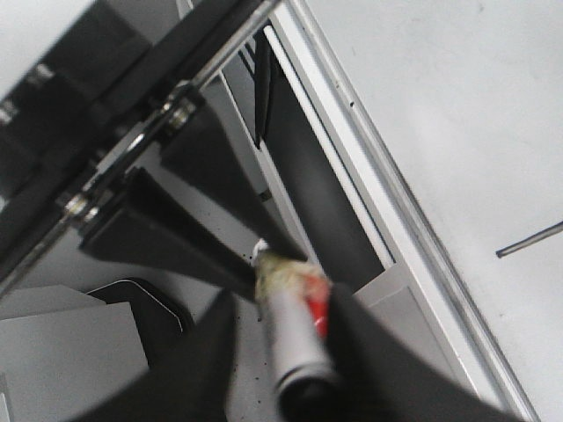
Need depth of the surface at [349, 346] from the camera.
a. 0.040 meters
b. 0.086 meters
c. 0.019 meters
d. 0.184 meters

b

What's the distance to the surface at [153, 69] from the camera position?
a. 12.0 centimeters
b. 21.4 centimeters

a

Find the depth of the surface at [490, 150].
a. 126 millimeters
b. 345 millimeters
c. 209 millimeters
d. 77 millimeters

c

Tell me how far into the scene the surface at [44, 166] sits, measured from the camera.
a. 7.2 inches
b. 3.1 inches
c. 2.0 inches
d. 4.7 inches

d

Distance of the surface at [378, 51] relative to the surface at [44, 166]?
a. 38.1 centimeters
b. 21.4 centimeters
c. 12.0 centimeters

b

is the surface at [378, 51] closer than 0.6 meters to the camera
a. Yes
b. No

a

